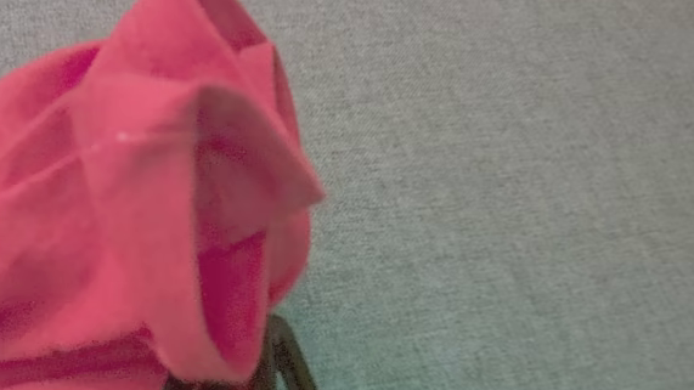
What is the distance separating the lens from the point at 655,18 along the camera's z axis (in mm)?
211

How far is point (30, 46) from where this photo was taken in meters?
0.164

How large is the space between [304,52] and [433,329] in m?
0.086

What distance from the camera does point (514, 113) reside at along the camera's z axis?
0.594ft

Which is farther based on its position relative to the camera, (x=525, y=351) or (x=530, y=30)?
(x=530, y=30)

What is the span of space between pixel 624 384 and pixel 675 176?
2.45 inches

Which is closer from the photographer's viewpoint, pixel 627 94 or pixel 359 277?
pixel 359 277

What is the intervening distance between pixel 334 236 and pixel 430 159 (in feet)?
0.115

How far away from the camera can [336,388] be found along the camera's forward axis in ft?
0.436

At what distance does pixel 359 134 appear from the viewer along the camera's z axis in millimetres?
168

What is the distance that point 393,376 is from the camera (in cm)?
13.7

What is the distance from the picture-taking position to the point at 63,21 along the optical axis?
0.171 meters

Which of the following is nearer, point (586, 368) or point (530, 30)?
point (586, 368)

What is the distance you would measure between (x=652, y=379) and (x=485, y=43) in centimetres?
10.2

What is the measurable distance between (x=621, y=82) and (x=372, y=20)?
0.239ft

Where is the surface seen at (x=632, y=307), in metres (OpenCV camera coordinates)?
(0.068, 0.028, 0.158)

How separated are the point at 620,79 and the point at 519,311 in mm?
82

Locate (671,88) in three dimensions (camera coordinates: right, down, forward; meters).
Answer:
(0.091, -0.029, 0.196)

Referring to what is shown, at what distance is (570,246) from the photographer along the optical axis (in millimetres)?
163

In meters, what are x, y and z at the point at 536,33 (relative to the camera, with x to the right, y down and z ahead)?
(0.054, -0.046, 0.198)

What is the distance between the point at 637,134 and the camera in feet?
0.607
